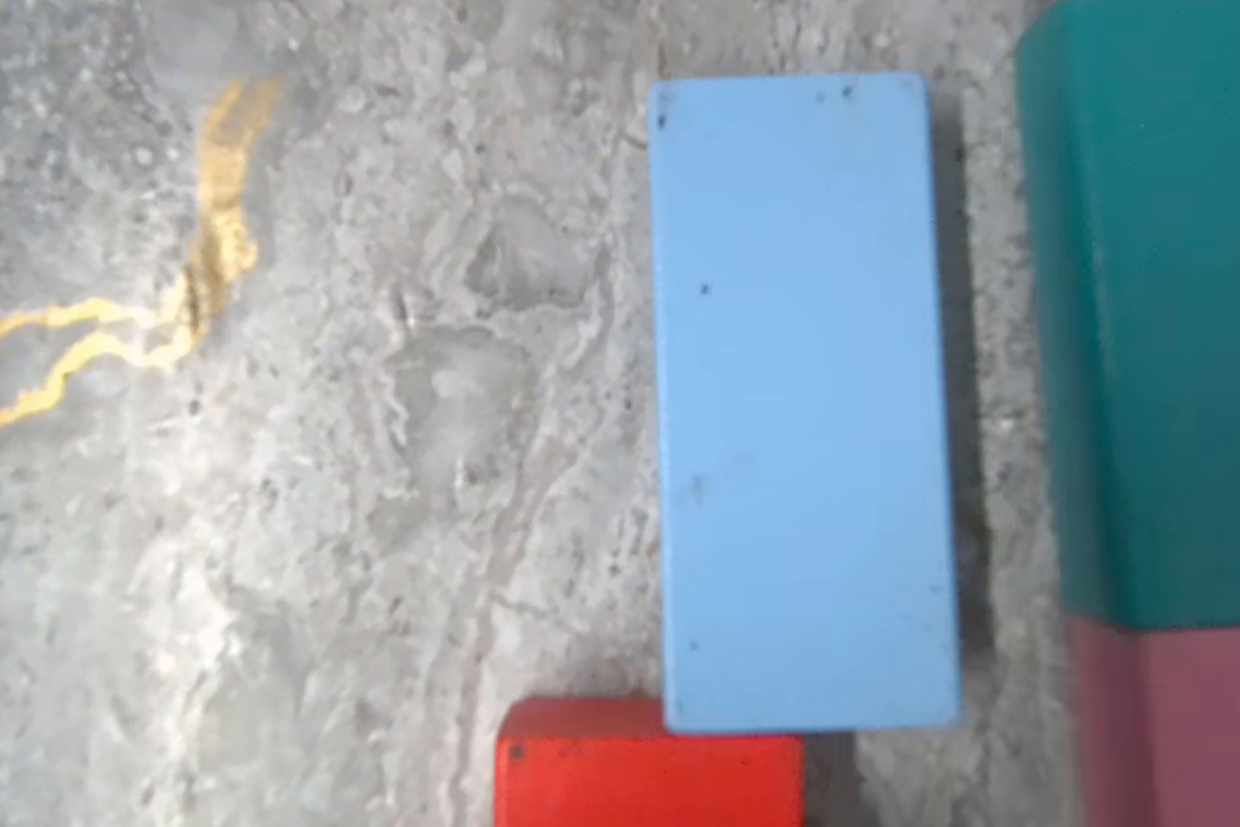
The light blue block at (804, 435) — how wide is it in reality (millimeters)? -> 27 millimeters
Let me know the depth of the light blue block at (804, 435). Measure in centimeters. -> Roughly 9 centimeters from the viewpoint.
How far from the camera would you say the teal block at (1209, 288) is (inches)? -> Somewhere near 4 inches.
